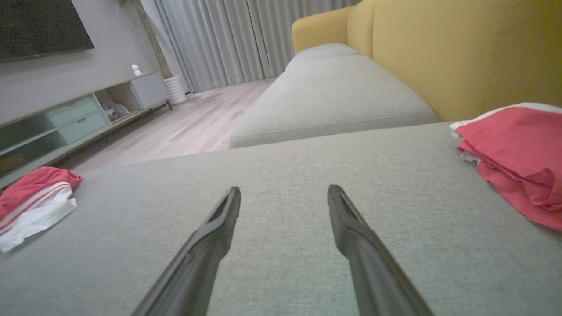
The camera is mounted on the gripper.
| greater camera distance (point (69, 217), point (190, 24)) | Point (190, 24). |
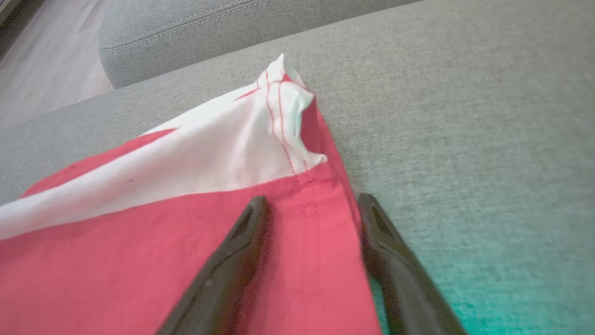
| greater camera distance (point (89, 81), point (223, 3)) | Point (89, 81). |
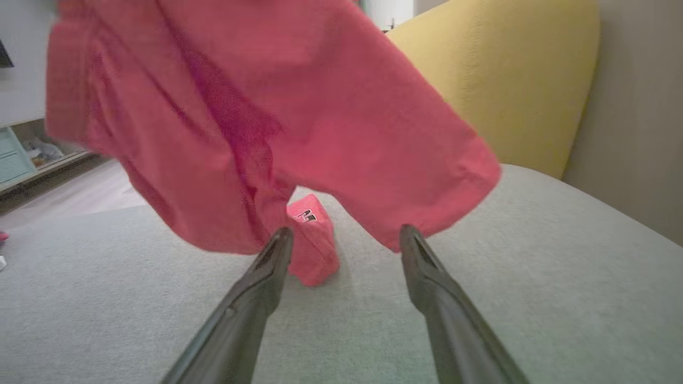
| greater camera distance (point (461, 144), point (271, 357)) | Point (271, 357). |
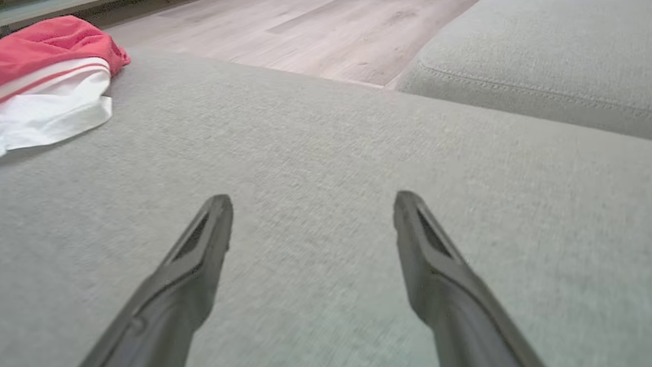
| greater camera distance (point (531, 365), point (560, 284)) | Point (560, 284). |
